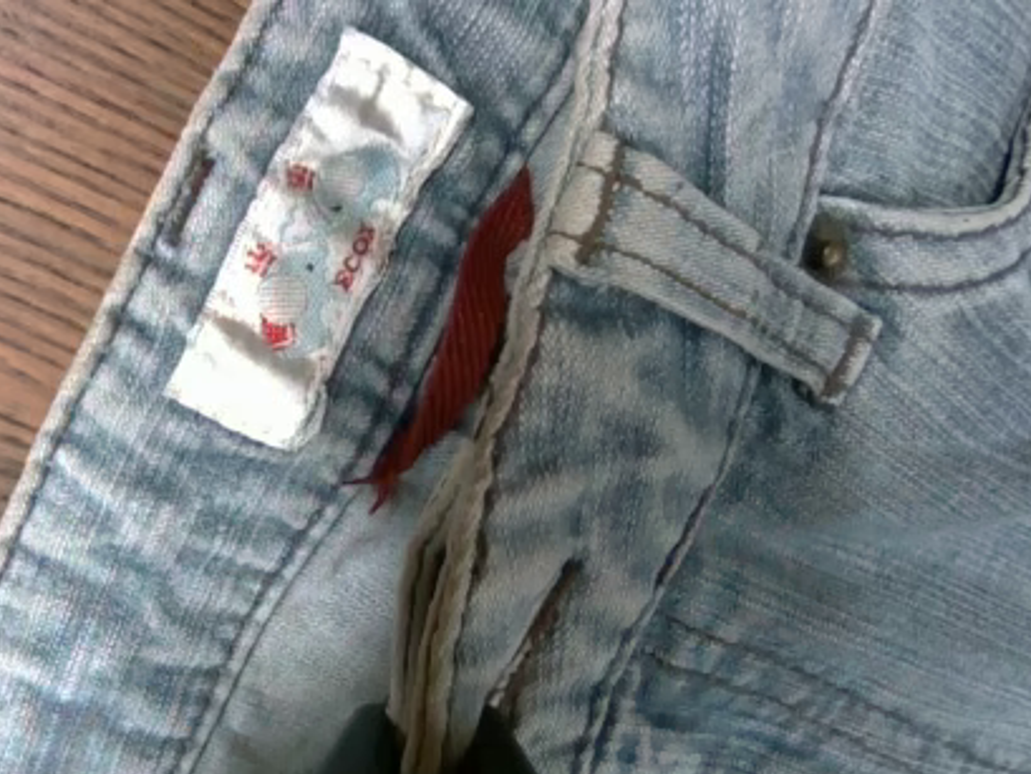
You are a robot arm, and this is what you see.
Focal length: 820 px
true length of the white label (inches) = 2
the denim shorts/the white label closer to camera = white label
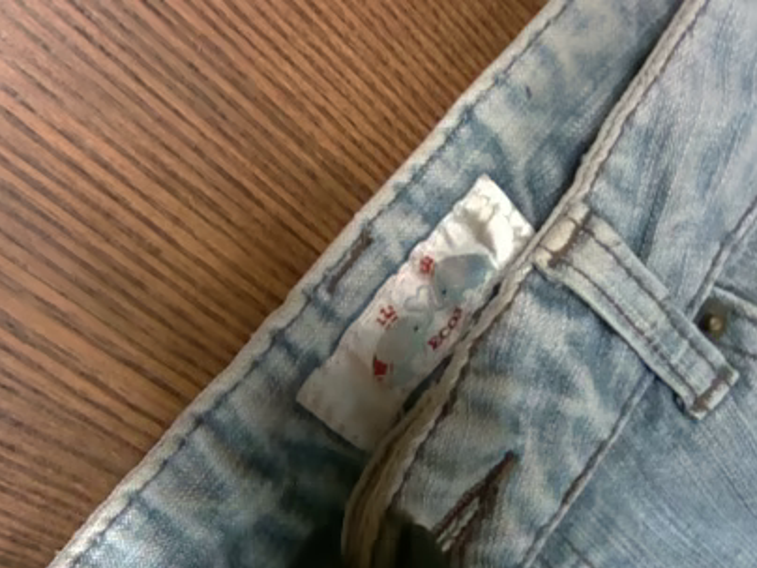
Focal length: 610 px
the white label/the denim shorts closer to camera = white label
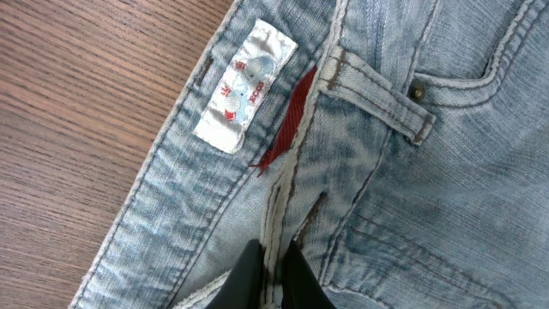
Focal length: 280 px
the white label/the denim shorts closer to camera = white label
